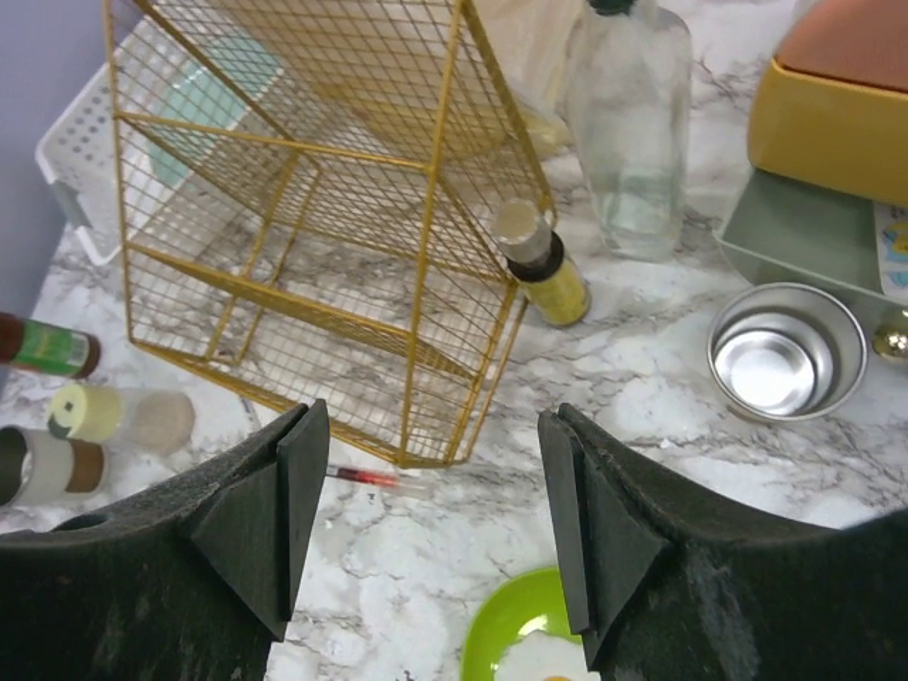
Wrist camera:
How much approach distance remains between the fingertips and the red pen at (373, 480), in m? ~0.128 meters
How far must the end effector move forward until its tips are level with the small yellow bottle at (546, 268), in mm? ~169 millimeters
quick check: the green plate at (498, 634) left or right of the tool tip right
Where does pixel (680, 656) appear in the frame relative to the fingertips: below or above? below
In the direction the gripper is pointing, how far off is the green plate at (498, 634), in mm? ~15 millimeters
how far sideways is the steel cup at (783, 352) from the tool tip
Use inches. 9.0 inches right
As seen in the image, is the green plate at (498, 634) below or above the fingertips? below
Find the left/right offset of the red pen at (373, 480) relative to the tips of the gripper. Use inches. 2.5 inches left
